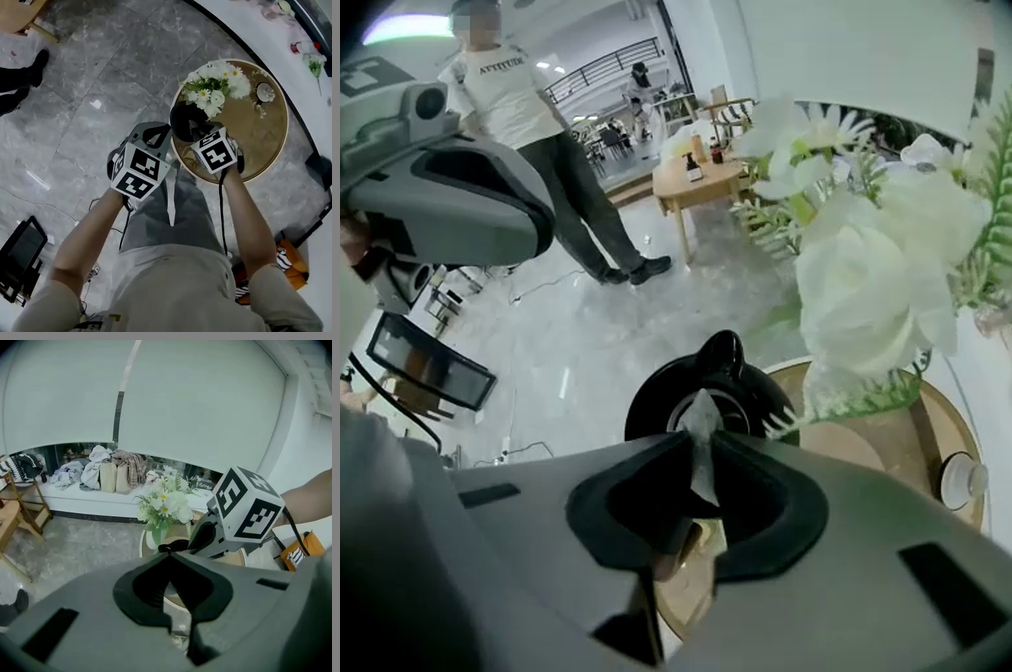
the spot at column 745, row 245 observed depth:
1.14 meters
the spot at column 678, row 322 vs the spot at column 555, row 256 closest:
the spot at column 678, row 322
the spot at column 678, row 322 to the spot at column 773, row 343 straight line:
0.47 meters
